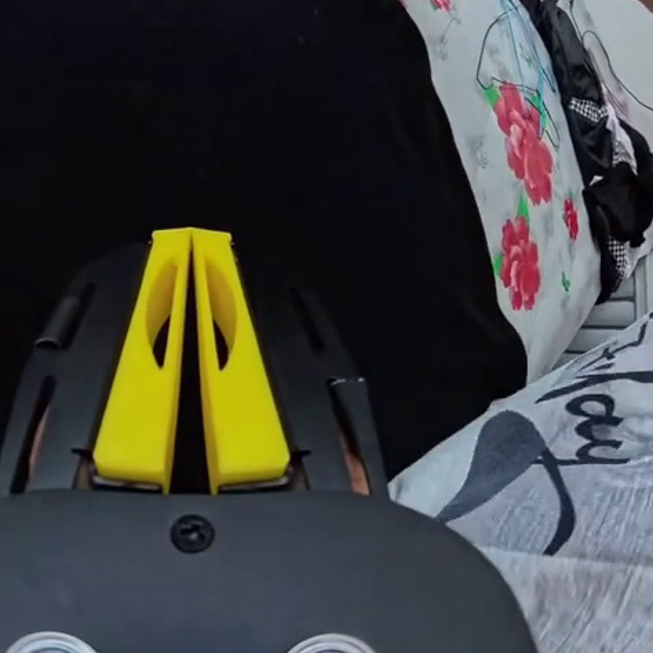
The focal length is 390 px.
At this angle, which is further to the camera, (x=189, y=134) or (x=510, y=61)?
(x=510, y=61)

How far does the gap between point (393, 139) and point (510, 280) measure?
0.25 m

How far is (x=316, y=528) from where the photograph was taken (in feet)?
0.19

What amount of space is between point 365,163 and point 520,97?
0.42 m

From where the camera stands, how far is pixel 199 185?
0.692ft

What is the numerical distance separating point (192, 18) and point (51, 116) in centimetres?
12.5

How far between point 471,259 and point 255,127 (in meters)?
0.26

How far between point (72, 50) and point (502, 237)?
47.4 centimetres

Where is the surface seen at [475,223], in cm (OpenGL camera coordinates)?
(16.0, 9.8, -39.3)

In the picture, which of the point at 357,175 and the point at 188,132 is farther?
the point at 357,175

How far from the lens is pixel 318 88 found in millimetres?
263

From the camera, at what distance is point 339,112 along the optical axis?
0.28 metres

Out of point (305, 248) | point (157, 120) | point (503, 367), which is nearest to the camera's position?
point (157, 120)

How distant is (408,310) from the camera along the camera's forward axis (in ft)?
1.08

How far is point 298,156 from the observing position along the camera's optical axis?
25.4cm

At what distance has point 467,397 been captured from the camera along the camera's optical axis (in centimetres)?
39.8

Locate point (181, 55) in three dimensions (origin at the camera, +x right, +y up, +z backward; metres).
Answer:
(-0.085, 0.173, -0.195)

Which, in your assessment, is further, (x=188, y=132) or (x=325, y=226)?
(x=325, y=226)

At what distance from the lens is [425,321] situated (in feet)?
1.13

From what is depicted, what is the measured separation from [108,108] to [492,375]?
1.415 ft

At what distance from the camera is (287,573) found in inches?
2.02

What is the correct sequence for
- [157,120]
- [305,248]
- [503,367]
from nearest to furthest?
[157,120], [305,248], [503,367]

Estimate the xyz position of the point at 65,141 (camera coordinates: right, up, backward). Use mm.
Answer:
(-138, 98, -159)
